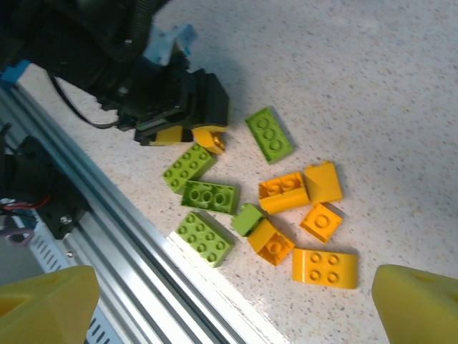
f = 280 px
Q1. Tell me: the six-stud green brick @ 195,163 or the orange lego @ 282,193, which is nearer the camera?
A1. The orange lego

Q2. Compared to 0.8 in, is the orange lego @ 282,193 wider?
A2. Yes

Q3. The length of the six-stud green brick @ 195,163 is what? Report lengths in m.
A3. Approx. 0.063 m

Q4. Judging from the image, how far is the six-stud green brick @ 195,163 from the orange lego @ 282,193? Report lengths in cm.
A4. Approx. 11.2 cm

